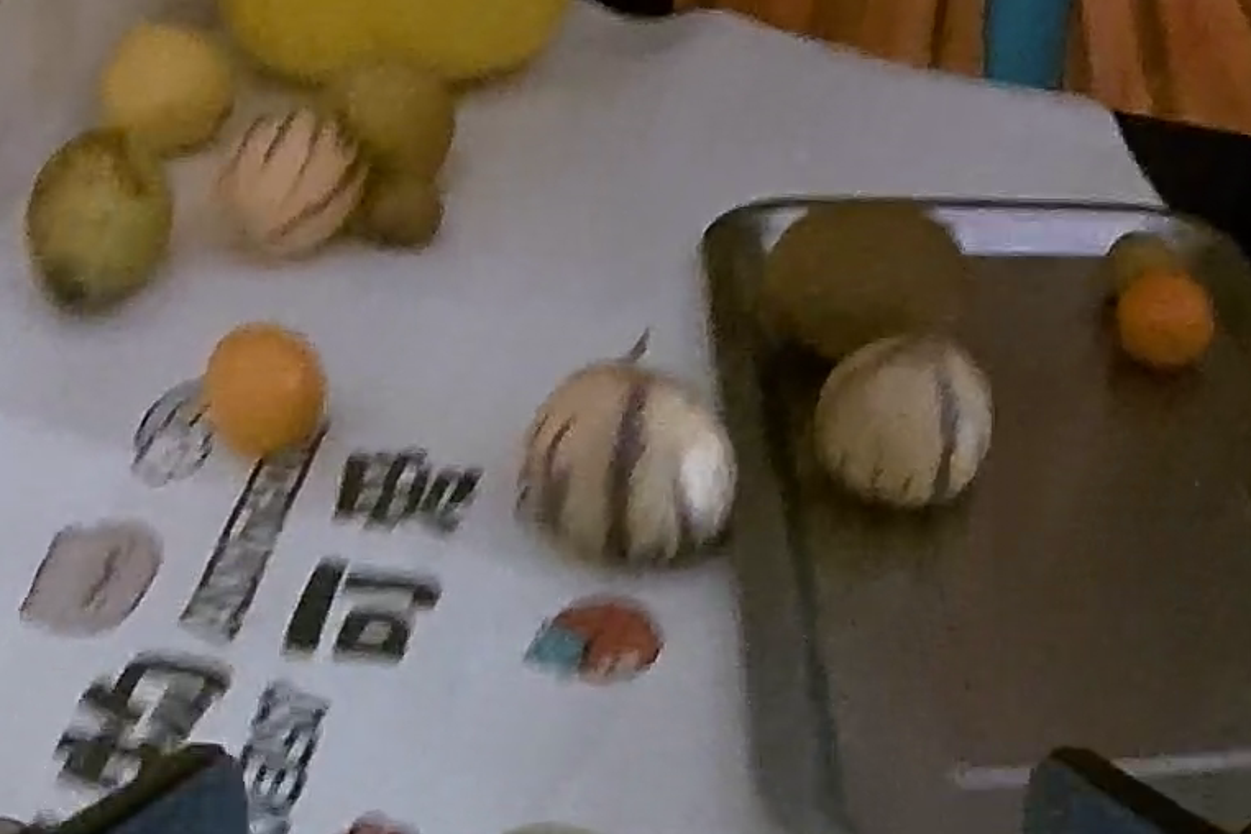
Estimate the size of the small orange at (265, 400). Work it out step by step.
Real size ~ 3.5 cm
Endpoints: (265, 324), (265, 457)
Apparent size = 457 - 324 = 133 px
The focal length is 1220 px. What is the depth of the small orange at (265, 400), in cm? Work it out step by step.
Distance = focal length * real size / apparent size = 1220 * 3.5 / 133 = 32.1 cm
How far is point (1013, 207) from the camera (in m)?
0.442
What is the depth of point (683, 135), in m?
0.521
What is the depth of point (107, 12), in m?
0.482
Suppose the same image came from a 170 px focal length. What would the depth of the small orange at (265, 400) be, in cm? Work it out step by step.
Distance = focal length * real size / apparent size = 170 * 3.5 / 133 = 4.5 cm
